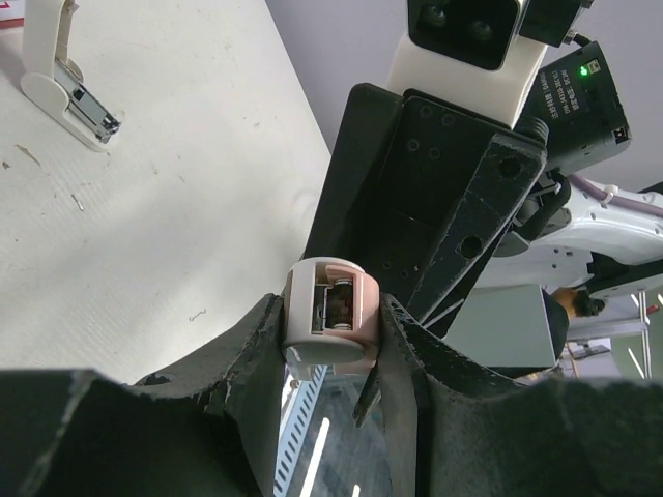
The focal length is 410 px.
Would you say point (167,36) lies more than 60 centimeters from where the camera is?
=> Nope.
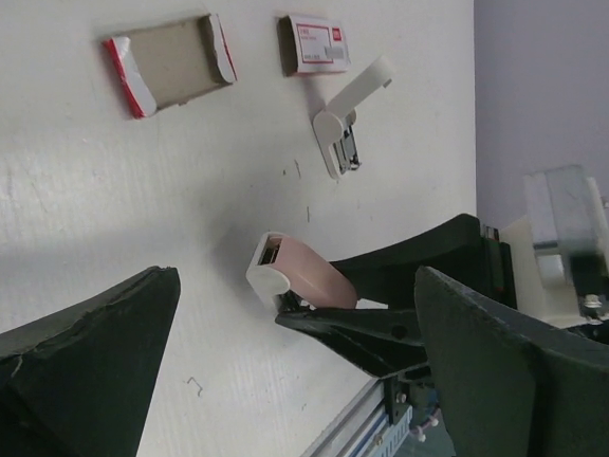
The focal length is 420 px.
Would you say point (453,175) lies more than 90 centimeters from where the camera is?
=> Nope.
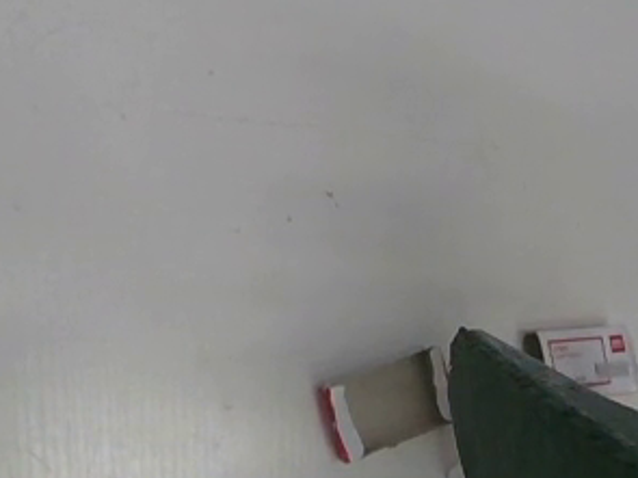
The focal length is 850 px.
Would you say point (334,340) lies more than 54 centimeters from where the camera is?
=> Nope.
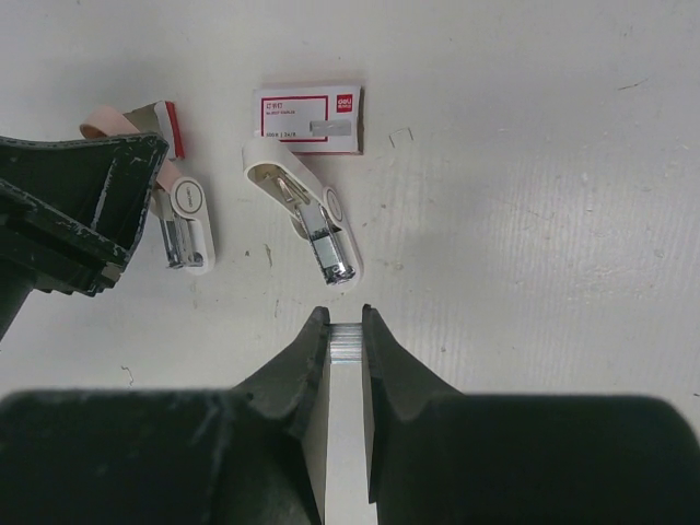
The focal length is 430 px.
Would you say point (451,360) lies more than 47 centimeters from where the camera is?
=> Nope.
